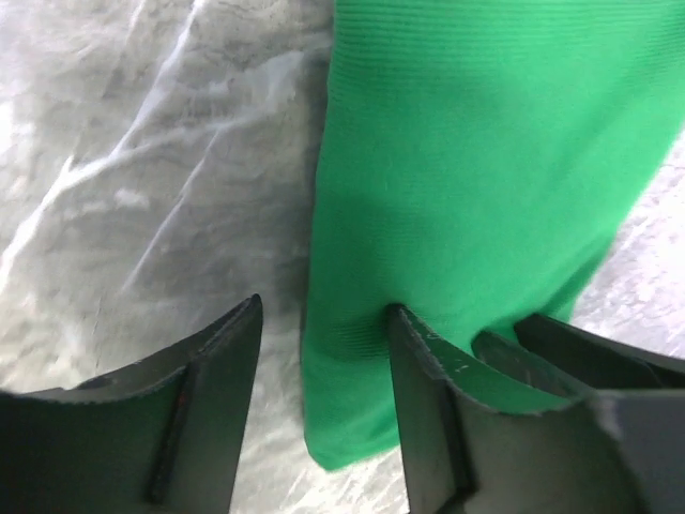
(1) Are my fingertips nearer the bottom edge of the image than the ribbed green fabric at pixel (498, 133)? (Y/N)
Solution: Y
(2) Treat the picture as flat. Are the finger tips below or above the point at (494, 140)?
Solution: below
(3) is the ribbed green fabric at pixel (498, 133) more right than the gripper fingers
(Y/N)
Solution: Y
